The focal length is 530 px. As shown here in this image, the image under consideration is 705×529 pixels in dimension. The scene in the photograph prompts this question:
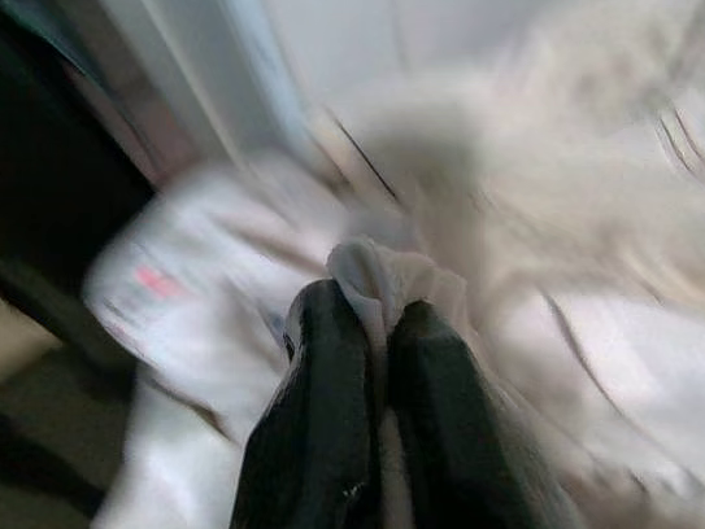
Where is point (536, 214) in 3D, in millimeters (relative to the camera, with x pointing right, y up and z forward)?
(72, 19, 207)

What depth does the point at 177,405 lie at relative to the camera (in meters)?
0.186

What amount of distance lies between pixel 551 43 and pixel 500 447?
0.674ft

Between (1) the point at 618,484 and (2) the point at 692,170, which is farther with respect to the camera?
(2) the point at 692,170

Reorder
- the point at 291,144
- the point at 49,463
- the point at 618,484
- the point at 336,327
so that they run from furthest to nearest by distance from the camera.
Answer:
1. the point at 49,463
2. the point at 291,144
3. the point at 618,484
4. the point at 336,327

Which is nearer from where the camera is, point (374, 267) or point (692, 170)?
point (374, 267)

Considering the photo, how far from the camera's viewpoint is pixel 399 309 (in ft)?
0.280

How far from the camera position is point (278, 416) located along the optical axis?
0.217 ft

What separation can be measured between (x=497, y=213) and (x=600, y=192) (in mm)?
38

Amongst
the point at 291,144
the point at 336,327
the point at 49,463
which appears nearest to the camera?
the point at 336,327

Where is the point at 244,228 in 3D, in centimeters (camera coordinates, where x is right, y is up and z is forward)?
(-3.9, 1.3, 18.9)

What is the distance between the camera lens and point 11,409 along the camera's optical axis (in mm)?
801

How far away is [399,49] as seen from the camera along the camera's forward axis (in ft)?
0.783

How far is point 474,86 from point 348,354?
0.184 metres

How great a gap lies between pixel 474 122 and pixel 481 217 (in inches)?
1.62

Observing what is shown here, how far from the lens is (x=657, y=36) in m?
0.211

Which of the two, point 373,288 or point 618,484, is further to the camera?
point 618,484

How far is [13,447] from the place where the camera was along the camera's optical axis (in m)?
0.856

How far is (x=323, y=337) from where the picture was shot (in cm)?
7.6

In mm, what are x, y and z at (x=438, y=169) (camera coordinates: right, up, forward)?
(36, 41, 226)

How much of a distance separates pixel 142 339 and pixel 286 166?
0.090 metres

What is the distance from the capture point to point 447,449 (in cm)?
6.2

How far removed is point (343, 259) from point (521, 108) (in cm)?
16.0
